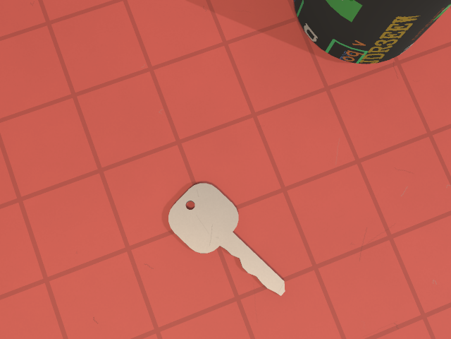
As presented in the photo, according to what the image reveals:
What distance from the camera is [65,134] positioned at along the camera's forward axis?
0.796ft

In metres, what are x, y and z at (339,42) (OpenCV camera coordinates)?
(0.048, -0.054, 0.235)

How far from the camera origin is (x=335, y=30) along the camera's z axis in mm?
228

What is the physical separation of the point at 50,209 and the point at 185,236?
0.06m

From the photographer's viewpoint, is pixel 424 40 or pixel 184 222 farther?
pixel 424 40

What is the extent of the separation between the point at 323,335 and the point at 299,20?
0.456 ft

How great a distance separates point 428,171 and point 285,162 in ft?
0.21

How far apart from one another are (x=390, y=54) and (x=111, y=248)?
0.483 feet

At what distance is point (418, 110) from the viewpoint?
0.832 feet

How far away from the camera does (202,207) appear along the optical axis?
9.35 inches

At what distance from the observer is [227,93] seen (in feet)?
0.82

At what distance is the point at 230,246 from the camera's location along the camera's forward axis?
0.24m

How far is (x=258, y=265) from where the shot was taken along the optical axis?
235mm

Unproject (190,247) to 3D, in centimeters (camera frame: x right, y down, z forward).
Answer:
(-1.5, 3.3, 23.4)

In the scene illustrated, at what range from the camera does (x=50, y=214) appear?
236 mm

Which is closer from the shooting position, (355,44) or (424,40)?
(355,44)

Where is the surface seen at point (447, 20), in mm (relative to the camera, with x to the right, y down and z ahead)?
(105, -70, 262)

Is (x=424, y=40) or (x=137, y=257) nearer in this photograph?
(x=137, y=257)

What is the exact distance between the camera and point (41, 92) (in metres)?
0.24

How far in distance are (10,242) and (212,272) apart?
0.09 metres

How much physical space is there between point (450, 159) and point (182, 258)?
129 millimetres
